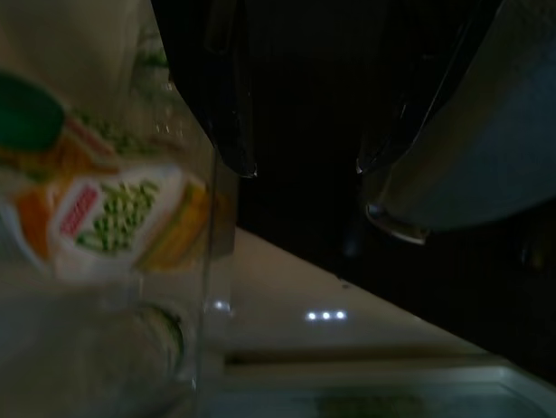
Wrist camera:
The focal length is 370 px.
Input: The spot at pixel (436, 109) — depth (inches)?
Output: The spot at pixel (436, 109) sits about 3.0 inches away.
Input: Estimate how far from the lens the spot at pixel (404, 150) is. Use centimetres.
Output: 9.1 centimetres, roughly.
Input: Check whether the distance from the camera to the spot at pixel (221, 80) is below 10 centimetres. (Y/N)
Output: Y
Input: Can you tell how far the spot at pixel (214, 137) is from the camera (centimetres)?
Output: Approximately 8.5 centimetres.
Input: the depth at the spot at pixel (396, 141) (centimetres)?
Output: It's about 8.6 centimetres away.
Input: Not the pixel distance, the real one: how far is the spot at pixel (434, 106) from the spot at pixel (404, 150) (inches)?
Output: Around 0.7 inches, point to point.
